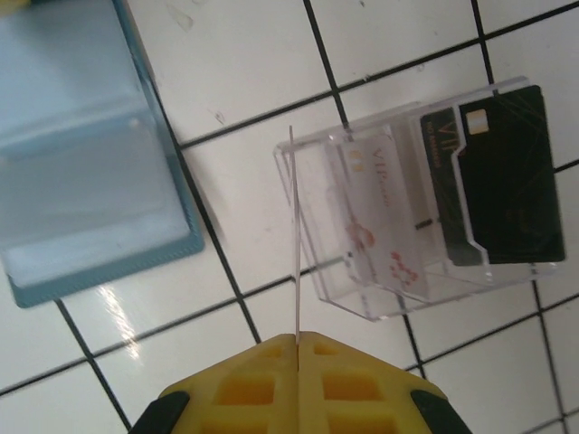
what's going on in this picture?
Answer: a yellow gripper holds something thin and pale over a white tiled surface, with a clear plastic holder with cards on the right and a teal holder with clear pockets on the left.
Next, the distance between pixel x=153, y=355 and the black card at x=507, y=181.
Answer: 229 mm
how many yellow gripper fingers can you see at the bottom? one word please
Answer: two
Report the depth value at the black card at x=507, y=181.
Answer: 179 mm
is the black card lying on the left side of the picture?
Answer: no, it's on the right
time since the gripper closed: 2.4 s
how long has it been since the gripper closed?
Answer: 2.4 s
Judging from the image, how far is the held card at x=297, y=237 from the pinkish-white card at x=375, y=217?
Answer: 54 mm
